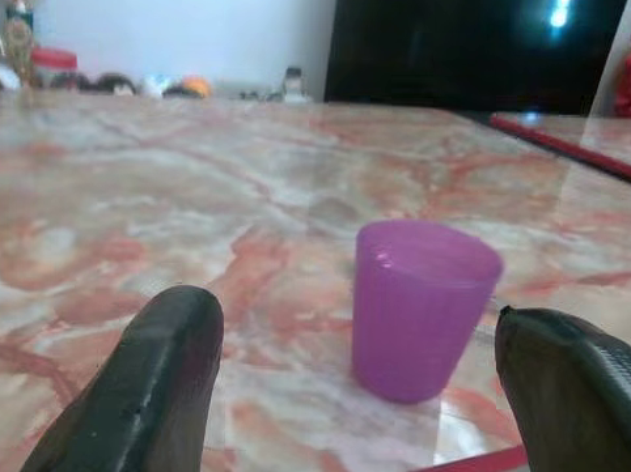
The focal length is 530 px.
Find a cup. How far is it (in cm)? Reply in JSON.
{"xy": [426, 276], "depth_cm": 23.9}
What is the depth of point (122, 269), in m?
0.385
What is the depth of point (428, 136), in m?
0.906
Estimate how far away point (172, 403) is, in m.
0.067
